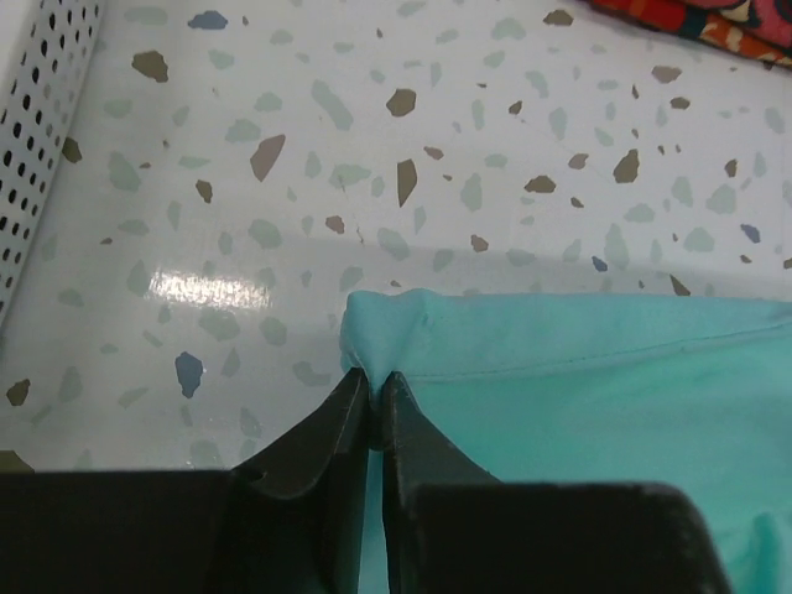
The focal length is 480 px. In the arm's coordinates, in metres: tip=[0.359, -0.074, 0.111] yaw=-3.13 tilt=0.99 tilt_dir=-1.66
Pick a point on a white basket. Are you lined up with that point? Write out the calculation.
White basket: pixel (47, 36)
Going straight down, the gripper lands at: (355, 375)
Error right in the image ~ -0.125 m
Error up in the image ~ 0.129 m
Image right, in the arm's axes = (cos(yaw), sin(yaw)) = (cos(-3.13), sin(-3.13)) = (-1.000, -0.012)
Image up, in the arm's axes = (-sin(yaw), cos(yaw)) = (0.012, -1.000)
Move = error right * image right + error up * image up = -0.125 * (-1.000, -0.012) + 0.129 * (0.012, -1.000) = (0.127, -0.128) m
New position = tip + move = (0.359, -0.074) + (0.127, -0.128) = (0.486, -0.202) m
Length of the move = sqrt(0.127**2 + (-0.128)**2) = 0.180 m
Lined up (within 0.02 m)? 0.180 >= 0.02, so no
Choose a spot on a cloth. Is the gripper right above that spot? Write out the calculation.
Cloth: pixel (548, 386)
Going straight down, the gripper lands at: (355, 375)
Error right in the image ~ 0.096 m
Error up in the image ~ -0.006 m
Image right, in the arm's axes = (cos(yaw), sin(yaw)) = (cos(-3.13), sin(-3.13)) = (-1.000, -0.012)
Image up, in the arm's axes = (-sin(yaw), cos(yaw)) = (0.012, -1.000)
Move = error right * image right + error up * image up = 0.096 * (-1.000, -0.012) + (-0.006) * (0.012, -1.000) = (-0.096, 0.005) m
New position = tip + move = (0.359, -0.074) + (-0.096, 0.005) = (0.263, -0.069) m
Length of the move = sqrt((-0.096)**2 + 0.005**2) = 0.096 m
Lined up (within 0.02 m)? 0.096 >= 0.02, so no
